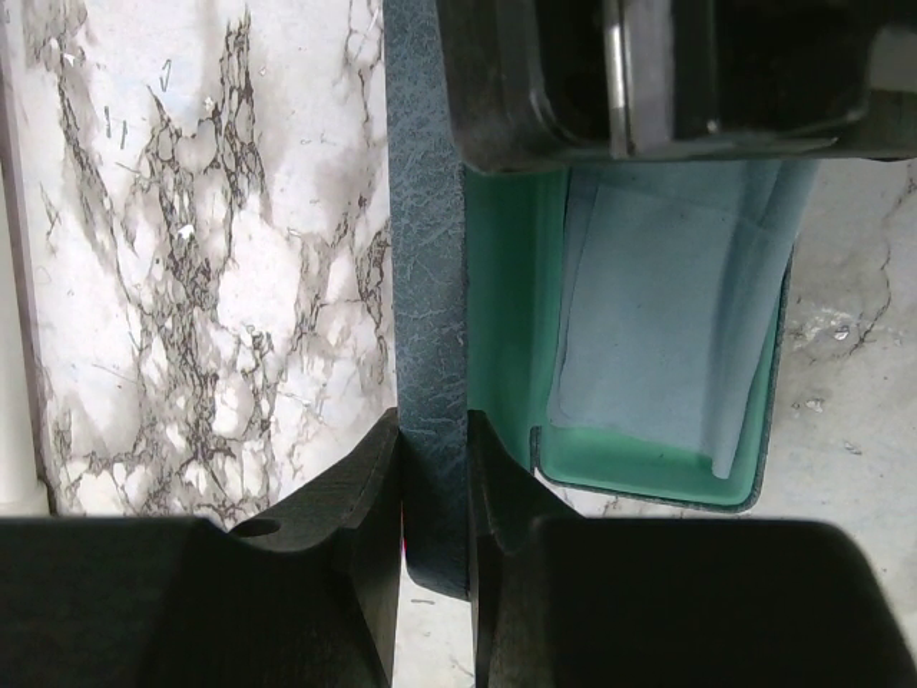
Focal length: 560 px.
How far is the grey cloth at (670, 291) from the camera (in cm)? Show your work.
True span ≈ 6.1 cm
Edges: (565, 262), (770, 320)
Span in the image = √((770 − 565)² + (320 − 262)²) = 213 px
Distance from the camera = focal length × true span ÷ span in the image = 560 × 6.1 ÷ 213 = 16.0 cm
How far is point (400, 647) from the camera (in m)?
0.281
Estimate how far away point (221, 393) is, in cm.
26.9
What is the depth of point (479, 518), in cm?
8.0
